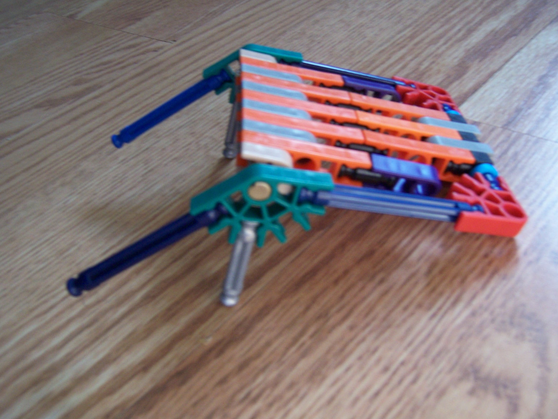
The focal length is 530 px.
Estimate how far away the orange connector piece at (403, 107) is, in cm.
18.2
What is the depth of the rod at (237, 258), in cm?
15.5
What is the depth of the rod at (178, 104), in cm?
20.8
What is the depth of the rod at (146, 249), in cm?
14.5
